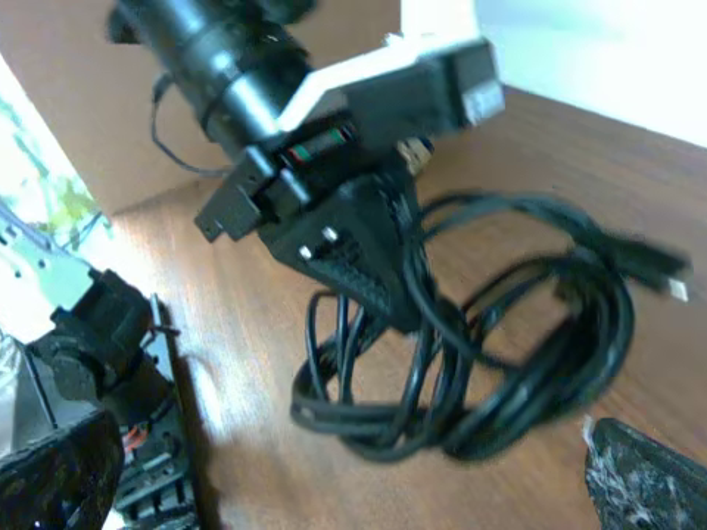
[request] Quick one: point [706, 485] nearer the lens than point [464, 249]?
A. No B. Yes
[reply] B. Yes
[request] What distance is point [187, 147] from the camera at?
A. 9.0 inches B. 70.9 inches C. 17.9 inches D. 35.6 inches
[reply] D. 35.6 inches
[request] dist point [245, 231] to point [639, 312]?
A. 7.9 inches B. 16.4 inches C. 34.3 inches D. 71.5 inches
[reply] B. 16.4 inches
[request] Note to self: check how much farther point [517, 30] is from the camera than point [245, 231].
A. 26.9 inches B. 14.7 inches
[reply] A. 26.9 inches
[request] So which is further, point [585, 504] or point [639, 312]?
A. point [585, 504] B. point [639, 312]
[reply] B. point [639, 312]
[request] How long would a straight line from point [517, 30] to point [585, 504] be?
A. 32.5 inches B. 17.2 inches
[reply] A. 32.5 inches
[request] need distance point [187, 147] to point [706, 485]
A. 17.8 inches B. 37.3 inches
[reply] B. 37.3 inches
